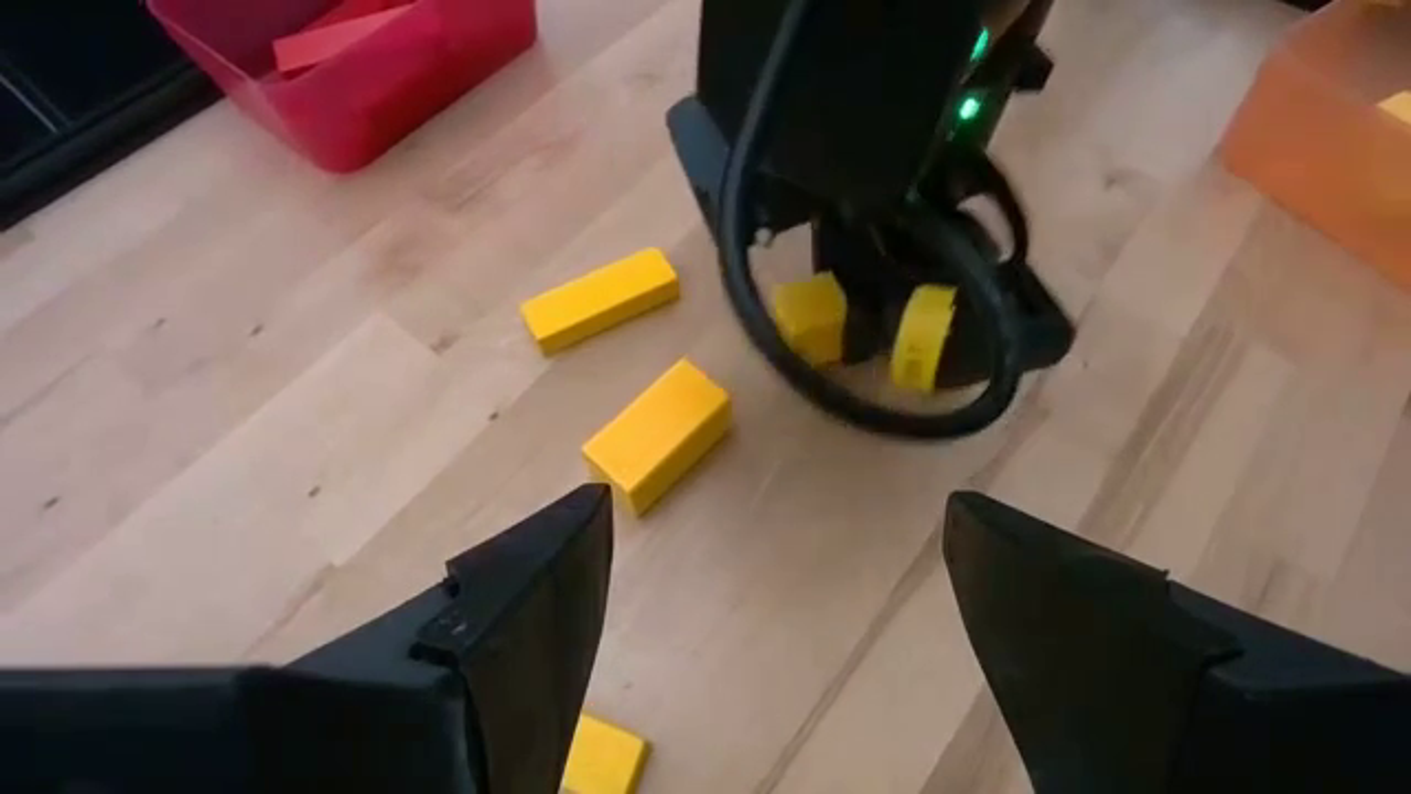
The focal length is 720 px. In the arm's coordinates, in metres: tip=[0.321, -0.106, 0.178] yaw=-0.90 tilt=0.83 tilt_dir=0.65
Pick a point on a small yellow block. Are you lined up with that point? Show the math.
Small yellow block: pixel (609, 750)
Spot straight below the gripper: (728, 678)
Offset right in the image: about -0.044 m
Offset up in the image: about -0.026 m
Image right, in the arm's axes = (cos(yaw), sin(yaw)) = (cos(-0.90), sin(-0.90)) = (0.622, -0.783)
Image up, in the arm's axes = (-sin(yaw), cos(yaw)) = (0.783, 0.622)
Move = offset right * image right + offset up * image up = -0.044 * (0.622, -0.783) + (-0.026) * (0.783, 0.622) = (-0.048, 0.018) m
New position = tip + move = (0.321, -0.106) + (-0.048, 0.018) = (0.273, -0.088) m
Distance to move = sqrt((-0.048)^2 + 0.018^2) = 0.051 m
Lined up (within 0.02 m)? 0.051 >= 0.02, so no
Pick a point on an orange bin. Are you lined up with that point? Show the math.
Orange bin: pixel (1315, 144)
Spot straight below the gripper: (728, 678)
Offset right in the image: about 0.297 m
Offset up in the image: about 0.248 m
Image right, in the arm's axes = (cos(yaw), sin(yaw)) = (cos(-0.90), sin(-0.90)) = (0.622, -0.783)
Image up, in the arm's axes = (-sin(yaw), cos(yaw)) = (0.783, 0.622)
Move = offset right * image right + offset up * image up = 0.297 * (0.622, -0.783) + 0.248 * (0.783, 0.622) = (0.379, -0.078) m
New position = tip + move = (0.321, -0.106) + (0.379, -0.078) = (0.700, -0.184) m
Distance to move = sqrt(0.379^2 + (-0.078)^2) = 0.387 m
Lined up (within 0.02 m)? 0.387 >= 0.02, so no
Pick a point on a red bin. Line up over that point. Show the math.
Red bin: pixel (345, 109)
Spot straight below the gripper: (728, 678)
Offset right in the image: about -0.204 m
Offset up in the image: about 0.282 m
Image right, in the arm's axes = (cos(yaw), sin(yaw)) = (cos(-0.90), sin(-0.90)) = (0.622, -0.783)
Image up, in the arm's axes = (-sin(yaw), cos(yaw)) = (0.783, 0.622)
Move = offset right * image right + offset up * image up = -0.204 * (0.622, -0.783) + 0.282 * (0.783, 0.622) = (0.094, 0.335) m
New position = tip + move = (0.321, -0.106) + (0.094, 0.335) = (0.415, 0.229) m
Distance to move = sqrt(0.094^2 + 0.335^2) = 0.348 m
Lined up before the move (within 0.02 m)? 0.348 >= 0.02, so no
